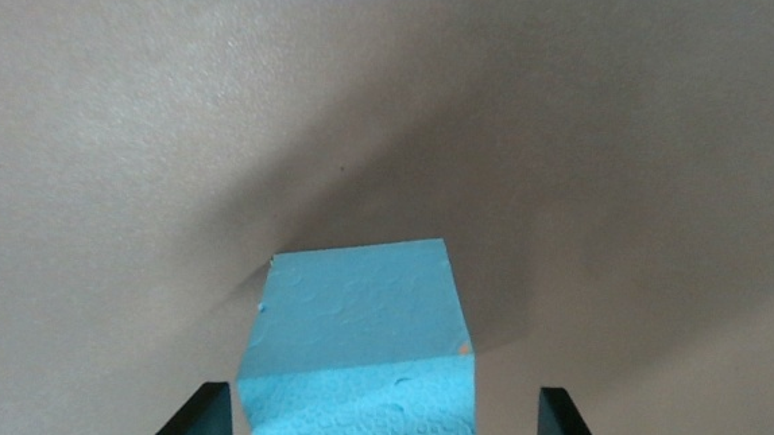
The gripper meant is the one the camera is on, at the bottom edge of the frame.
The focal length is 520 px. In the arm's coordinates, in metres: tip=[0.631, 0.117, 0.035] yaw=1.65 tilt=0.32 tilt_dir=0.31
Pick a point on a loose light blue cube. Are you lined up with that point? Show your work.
Loose light blue cube: pixel (362, 393)
Going straight down, the gripper lands at: (385, 414)
Offset right in the image: about -0.006 m
Offset up in the image: about 0.031 m
Image right, in the arm's axes = (cos(yaw), sin(yaw)) = (cos(1.65), sin(1.65)) = (-0.079, 0.997)
Image up, in the arm's axes = (-sin(yaw), cos(yaw)) = (-0.997, -0.079)
Move = offset right * image right + offset up * image up = -0.006 * (-0.079, 0.997) + 0.031 * (-0.997, -0.079) = (-0.030, -0.008) m
Target = tip + move = (0.631, 0.117) + (-0.030, -0.008) = (0.601, 0.109) m
Length of the move = sqrt((-0.030)^2 + (-0.008)^2) = 0.031 m
Lined up (within 0.02 m)? 0.031 >= 0.02, so no
